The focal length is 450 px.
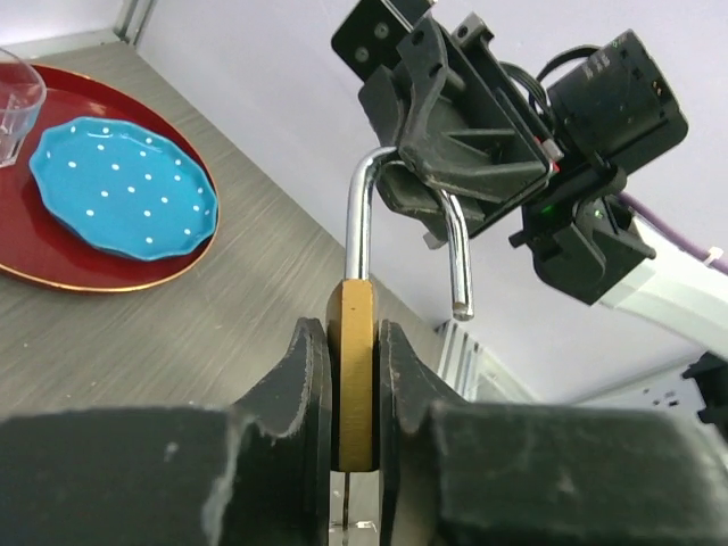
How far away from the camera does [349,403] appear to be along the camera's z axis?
0.109 metres

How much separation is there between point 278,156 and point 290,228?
0.142 m

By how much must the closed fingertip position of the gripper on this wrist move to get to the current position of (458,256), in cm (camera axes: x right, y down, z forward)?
(3.9, -2.5, 2.1)

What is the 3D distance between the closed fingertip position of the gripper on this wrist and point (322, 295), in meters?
0.514

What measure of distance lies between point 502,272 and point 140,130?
579mm

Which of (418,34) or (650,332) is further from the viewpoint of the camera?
(650,332)

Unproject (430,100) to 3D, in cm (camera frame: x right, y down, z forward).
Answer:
(2.6, -7.0, 17.9)

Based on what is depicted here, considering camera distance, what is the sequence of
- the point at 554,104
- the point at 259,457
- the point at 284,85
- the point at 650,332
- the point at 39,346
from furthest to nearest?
the point at 650,332 > the point at 284,85 > the point at 39,346 > the point at 554,104 > the point at 259,457

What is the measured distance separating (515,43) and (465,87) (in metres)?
0.436

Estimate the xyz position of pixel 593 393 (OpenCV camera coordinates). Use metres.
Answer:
(0.434, 0.224, 0.843)

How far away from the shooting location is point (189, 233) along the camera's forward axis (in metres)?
0.539

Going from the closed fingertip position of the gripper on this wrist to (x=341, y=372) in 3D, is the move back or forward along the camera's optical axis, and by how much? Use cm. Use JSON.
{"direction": "back", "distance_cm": 3.7}

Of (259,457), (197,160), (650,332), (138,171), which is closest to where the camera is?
(259,457)

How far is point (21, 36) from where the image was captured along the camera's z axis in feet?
1.820

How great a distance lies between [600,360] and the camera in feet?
2.619

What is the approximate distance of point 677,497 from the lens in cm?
3.0

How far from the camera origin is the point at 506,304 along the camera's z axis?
79.0 centimetres

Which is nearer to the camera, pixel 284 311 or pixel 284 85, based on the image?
pixel 284 311

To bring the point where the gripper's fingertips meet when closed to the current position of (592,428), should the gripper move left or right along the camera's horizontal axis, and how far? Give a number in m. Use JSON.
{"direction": "right", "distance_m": 0.020}

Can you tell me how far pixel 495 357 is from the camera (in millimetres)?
866

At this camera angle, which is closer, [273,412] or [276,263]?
[273,412]

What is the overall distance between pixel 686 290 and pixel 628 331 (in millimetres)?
485

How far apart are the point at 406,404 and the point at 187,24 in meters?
0.768

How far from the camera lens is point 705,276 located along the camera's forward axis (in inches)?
12.62

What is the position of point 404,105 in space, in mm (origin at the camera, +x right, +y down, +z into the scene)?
(20, -86, 224)

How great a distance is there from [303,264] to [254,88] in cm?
28.9

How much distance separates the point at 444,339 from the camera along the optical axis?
804 mm
